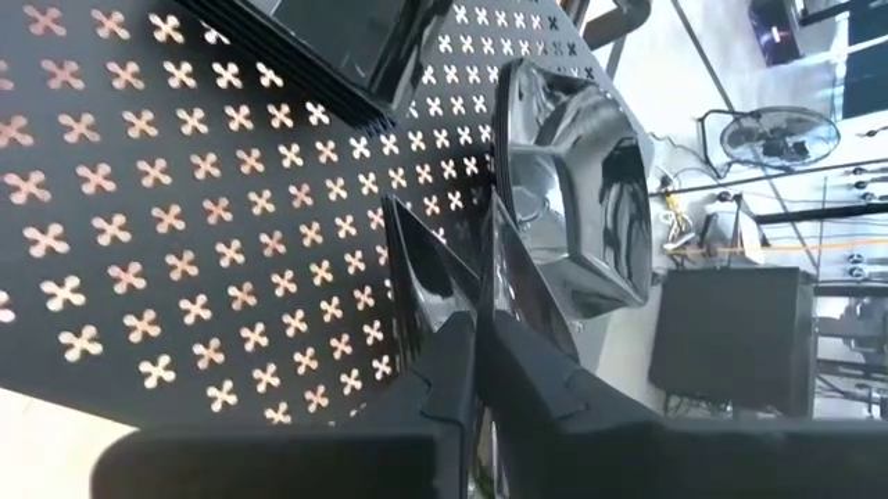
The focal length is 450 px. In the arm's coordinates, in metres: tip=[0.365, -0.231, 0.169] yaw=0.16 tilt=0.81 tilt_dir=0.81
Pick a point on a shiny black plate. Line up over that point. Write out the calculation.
Shiny black plate: at (576, 187)
Spot straight below the gripper: (385, 321)
Error right in the picture ≈ 0.066 m
Error up in the picture ≈ 0.048 m
Picture right, in the arm's axes = (cos(yaw), sin(yaw)) = (cos(0.16), sin(0.16)) = (0.987, 0.159)
Picture up, in the arm's axes = (-sin(yaw), cos(yaw)) = (-0.159, 0.987)
Move = error right × picture right + error up × picture up = 0.066 × (0.987, 0.159) + 0.048 × (-0.159, 0.987) = (0.058, 0.058) m
Goal = tip + move = (0.365, -0.231) + (0.058, 0.058) = (0.423, -0.173) m
Length of the move = √(0.058² + 0.058²) = 0.082 m
Lined up before the move (within 0.02 m)? 0.082 ≥ 0.02, so no
